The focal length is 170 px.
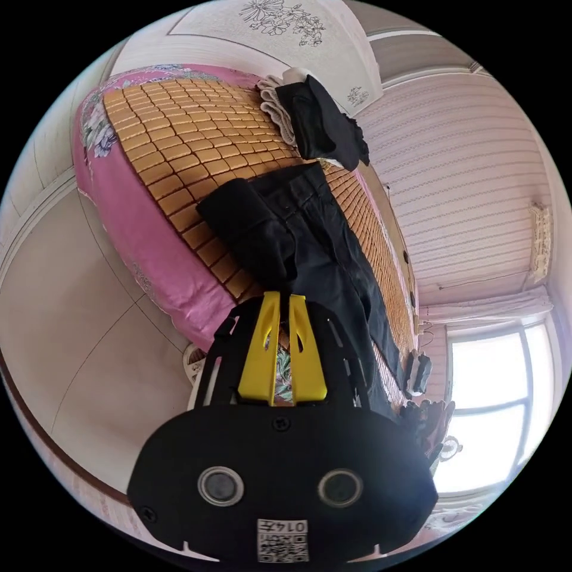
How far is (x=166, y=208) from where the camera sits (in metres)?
0.14

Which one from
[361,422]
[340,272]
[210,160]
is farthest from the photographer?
[340,272]

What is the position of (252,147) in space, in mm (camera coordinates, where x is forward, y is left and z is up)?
(245, 68, 275)

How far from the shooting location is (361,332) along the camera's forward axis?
33.1 centimetres

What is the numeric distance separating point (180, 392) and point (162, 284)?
607 millimetres

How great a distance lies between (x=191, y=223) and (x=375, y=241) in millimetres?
743

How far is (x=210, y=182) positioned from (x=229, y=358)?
0.22m

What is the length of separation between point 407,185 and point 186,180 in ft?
7.15

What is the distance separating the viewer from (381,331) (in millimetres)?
529

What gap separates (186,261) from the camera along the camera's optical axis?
0.545 feet

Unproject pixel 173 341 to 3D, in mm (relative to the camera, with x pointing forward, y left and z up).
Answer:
(547, 445, -190)

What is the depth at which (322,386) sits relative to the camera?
63 millimetres

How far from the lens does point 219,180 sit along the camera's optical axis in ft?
0.63

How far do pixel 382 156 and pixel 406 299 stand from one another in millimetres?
1554

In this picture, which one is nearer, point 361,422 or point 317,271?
point 361,422

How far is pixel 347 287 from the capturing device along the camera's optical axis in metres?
0.31

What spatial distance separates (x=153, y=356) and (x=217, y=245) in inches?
23.39

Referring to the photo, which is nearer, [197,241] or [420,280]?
[197,241]

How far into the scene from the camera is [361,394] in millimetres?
60

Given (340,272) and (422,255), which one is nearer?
(340,272)

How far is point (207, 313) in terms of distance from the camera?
18.9cm

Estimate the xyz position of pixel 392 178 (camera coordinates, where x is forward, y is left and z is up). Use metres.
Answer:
(1.413, -1.174, 1.279)

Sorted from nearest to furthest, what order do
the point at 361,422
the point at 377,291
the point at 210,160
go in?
the point at 361,422 → the point at 210,160 → the point at 377,291
